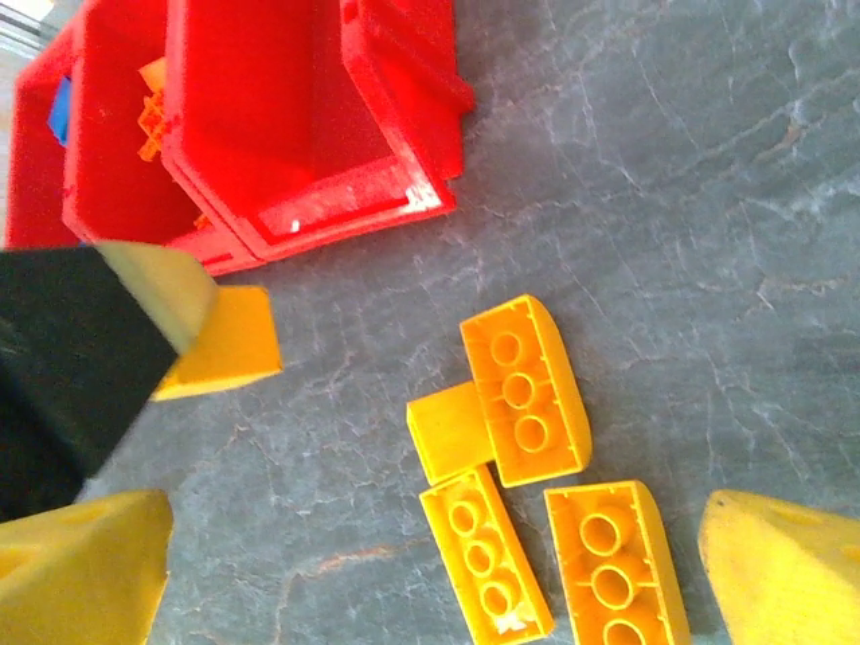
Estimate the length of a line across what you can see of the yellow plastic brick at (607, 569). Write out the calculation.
True size ≈ 3.5 cm
Opposite edges: (562, 579), (669, 556)
Apparent size = √((669 − 562)² + (579 − 556)²) = 109 px
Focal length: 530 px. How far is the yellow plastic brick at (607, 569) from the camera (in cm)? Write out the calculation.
Depth = focal length × true size / apparent size = 530 × 3.5 / 109 = 17.0 cm
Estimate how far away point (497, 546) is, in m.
0.20
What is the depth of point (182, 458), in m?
0.36
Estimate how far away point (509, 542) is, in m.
0.20
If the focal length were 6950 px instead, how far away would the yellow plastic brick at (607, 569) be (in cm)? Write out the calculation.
Depth = focal length × true size / apparent size = 6950 × 3.5 / 109 = 223.2 cm
